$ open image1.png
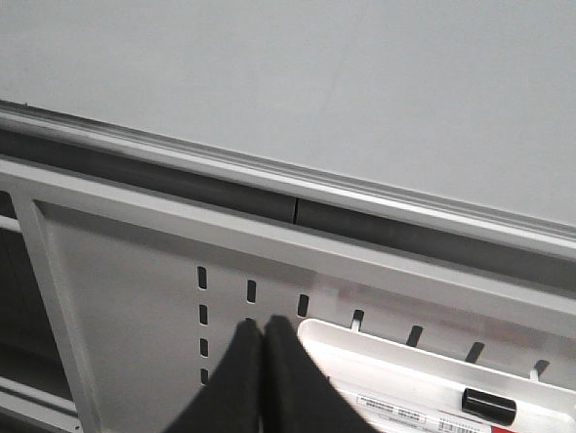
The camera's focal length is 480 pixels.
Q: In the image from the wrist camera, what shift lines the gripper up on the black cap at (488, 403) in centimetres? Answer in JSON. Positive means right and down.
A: {"right_cm": 14.8, "down_cm": 15.3}
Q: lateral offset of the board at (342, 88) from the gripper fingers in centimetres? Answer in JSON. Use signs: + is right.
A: {"right_cm": 4.0}
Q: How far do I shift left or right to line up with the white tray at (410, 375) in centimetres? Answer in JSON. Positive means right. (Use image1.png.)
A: {"right_cm": 10.3}
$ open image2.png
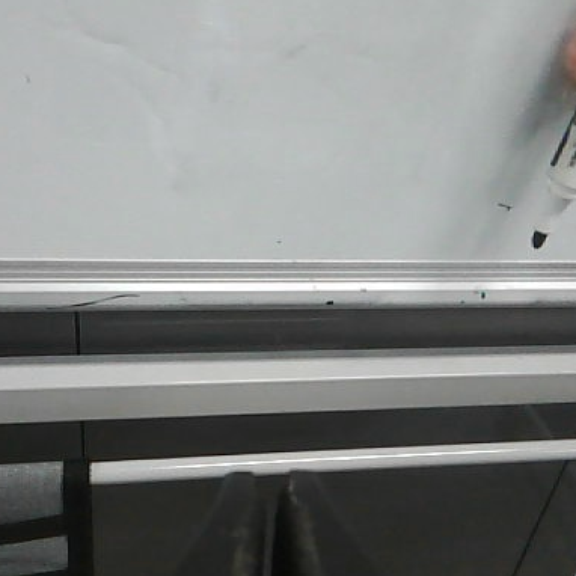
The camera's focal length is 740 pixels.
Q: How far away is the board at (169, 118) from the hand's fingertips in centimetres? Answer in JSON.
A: {"value_cm": 15.8}
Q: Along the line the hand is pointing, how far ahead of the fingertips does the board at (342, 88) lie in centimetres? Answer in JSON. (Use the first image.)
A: {"value_cm": 15.4}
